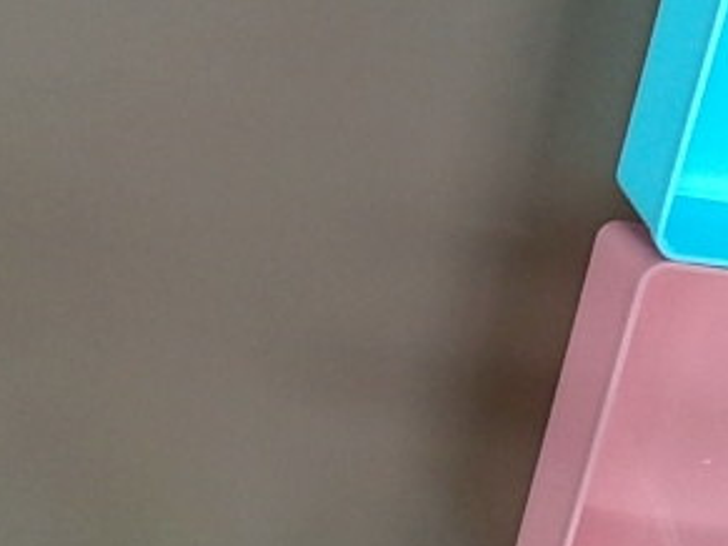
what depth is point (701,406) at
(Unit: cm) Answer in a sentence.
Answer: Measured from the camera, point (701,406) is 65.8 centimeters away.
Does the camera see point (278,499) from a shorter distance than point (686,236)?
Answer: no
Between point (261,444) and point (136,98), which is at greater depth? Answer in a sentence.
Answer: Comparing how far point (261,444) and point (136,98) are from the camera, the farther is point (261,444).
